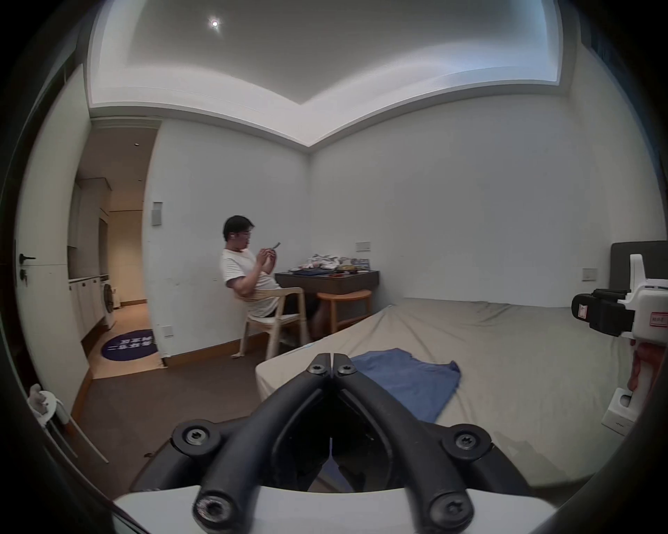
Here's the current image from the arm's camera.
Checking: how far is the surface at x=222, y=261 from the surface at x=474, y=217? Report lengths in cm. ~198.2 centimetres
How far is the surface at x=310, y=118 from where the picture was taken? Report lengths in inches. ~77.4 inches
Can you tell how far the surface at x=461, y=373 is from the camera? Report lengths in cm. ~54.2 centimetres
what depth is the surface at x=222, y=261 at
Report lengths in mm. ~1319 millimetres
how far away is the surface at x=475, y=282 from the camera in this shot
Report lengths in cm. ~133.8 centimetres
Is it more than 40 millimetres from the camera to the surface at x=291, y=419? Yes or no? yes
